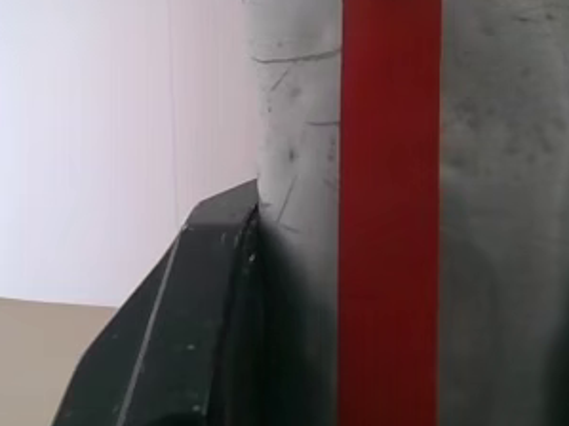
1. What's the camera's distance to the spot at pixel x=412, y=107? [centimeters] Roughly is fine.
7 centimeters.
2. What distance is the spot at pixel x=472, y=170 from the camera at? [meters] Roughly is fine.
0.07 meters.
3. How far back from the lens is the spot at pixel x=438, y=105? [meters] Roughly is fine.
0.07 meters.
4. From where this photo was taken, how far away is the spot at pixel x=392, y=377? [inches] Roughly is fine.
3 inches.
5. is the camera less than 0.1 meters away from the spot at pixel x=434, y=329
Yes.
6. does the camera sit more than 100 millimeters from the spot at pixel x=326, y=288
No.
